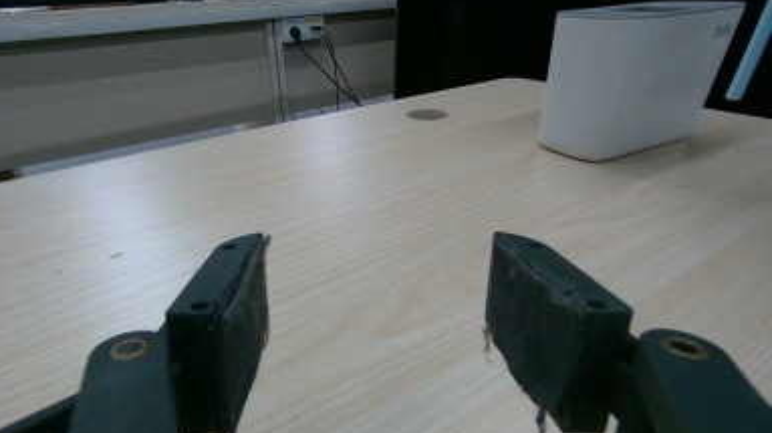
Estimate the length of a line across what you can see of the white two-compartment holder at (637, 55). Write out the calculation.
Physical span ≈ 14.2 cm
Edge pixels: (548, 77), (709, 83)
Span in the image = sqrt((709 - 548)^2 + (83 - 77)^2) = 161 px
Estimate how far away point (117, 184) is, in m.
0.368
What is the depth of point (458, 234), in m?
0.276
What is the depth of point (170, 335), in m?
0.069
